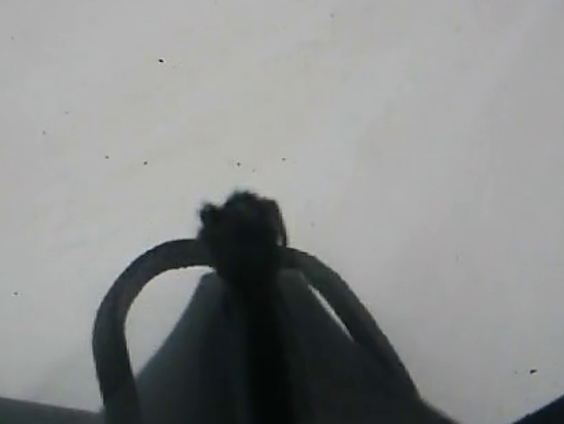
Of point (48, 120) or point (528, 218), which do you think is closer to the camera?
point (48, 120)

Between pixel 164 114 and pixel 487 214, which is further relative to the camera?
pixel 487 214

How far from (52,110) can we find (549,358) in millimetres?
284

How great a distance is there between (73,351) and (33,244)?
45 millimetres

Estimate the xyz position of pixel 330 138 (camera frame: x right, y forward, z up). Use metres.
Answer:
(0.028, 0.382, 0.042)

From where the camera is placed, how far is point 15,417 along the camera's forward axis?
0.169 metres

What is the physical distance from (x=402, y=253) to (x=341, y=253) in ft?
0.130

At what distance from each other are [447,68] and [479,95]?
30 mm

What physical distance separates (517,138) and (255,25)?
205mm

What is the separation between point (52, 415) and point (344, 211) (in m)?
0.210

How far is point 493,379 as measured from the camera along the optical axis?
1.139ft

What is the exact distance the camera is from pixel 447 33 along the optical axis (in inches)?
20.04

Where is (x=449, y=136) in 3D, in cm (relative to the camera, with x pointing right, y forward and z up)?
(10.7, 44.0, 4.8)

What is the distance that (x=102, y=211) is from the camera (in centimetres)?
28.5

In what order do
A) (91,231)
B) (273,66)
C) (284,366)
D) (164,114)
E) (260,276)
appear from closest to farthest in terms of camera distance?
(284,366), (260,276), (91,231), (164,114), (273,66)

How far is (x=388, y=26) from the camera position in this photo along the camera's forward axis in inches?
18.67

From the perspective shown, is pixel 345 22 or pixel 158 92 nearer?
pixel 158 92

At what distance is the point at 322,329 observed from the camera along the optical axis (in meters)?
0.094

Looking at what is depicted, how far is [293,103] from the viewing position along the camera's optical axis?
1.253ft

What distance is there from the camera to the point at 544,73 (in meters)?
0.551

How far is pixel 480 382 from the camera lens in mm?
342

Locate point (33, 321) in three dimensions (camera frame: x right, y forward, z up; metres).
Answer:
(-0.091, 0.248, -0.040)

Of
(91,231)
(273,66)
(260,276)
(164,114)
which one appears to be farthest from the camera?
(273,66)
